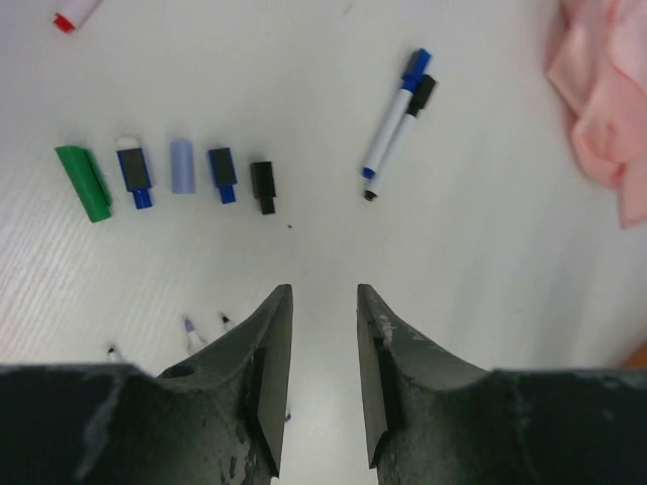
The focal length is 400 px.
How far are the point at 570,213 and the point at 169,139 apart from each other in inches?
14.62

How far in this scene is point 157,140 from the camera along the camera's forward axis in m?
0.226

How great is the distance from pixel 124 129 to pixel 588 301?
451mm

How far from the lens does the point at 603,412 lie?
1.25 inches

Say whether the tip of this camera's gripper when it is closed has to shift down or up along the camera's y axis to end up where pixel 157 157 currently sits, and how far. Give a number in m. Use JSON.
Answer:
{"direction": "up", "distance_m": 0.068}

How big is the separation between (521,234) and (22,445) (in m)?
0.386

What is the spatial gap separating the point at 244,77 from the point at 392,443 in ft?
0.767

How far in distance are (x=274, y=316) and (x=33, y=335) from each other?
17.4cm

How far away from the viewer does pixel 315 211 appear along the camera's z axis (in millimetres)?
271

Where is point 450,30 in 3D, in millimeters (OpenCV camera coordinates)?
(96, -168, 311)

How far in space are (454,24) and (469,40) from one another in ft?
0.062

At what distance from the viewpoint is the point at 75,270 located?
213mm

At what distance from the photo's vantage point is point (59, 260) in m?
0.209

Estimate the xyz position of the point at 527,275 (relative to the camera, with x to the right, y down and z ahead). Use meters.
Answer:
(0.185, 0.031, 0.368)

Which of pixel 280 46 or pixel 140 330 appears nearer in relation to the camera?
pixel 140 330

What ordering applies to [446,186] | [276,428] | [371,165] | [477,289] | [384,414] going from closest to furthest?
[384,414] < [276,428] < [371,165] < [446,186] < [477,289]

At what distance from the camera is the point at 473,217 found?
1.096ft

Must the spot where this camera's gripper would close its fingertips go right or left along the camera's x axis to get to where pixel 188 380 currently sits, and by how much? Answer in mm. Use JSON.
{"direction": "left", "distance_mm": 22}

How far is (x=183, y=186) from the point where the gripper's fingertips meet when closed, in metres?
0.123

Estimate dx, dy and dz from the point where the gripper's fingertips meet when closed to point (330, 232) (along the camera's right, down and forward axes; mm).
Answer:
(3, -25, 128)

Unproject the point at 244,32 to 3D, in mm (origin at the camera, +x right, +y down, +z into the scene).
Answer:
(-53, -130, 243)

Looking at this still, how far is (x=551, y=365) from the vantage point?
1.284ft

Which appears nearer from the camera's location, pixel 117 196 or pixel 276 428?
pixel 276 428

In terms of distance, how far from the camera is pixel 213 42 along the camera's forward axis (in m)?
0.236

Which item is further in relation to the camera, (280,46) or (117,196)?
(280,46)

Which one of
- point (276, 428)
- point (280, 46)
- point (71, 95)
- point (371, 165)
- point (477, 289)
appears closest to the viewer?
point (276, 428)

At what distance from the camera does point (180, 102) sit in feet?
0.755
